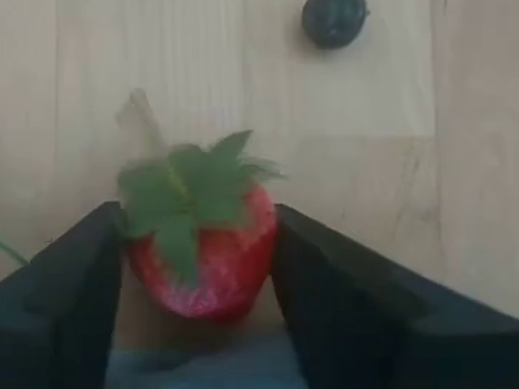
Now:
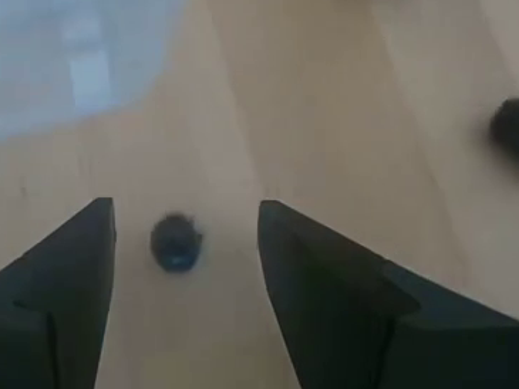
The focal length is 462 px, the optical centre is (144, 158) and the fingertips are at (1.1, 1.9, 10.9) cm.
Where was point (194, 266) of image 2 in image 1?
[352, 43]
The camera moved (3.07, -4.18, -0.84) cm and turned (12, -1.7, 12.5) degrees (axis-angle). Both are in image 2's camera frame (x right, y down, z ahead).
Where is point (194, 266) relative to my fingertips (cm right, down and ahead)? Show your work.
In image 1: (352, 43)
Lens distortion: small
Without the rotation = (352, 43) rotated by (-12, 1.7, -12.5) degrees = (341, 98)
Shift in y = 98 - 266 = -168 px
Pixels from centre = 98 - 158 = -60 px
Depth = (focal length * move down - pixels from centre * move ahead) / shift = (462 * (-4.18) - (-60) * (-0.84)) / (-168) = (-1931.16 - 50.4) / (-168) = -1981.56 / (-168) = 11.8 cm
Right of the camera = (x - centre x) * depth / focal length = (194 - 144) * 11.8 / 462 = 1.3 cm
Down from the camera = (y - centre y) * depth / focal length = (266 - 158) * 11.8 / 462 = 2.8 cm
Offset = (right, down, depth) - fingertips = (1.3, 2.8, 11.8) - (1.1, 1.9, 10.9) = (0.2, 0.9, 0.9) cm
Would the fingertips close on that exact spot? maybe
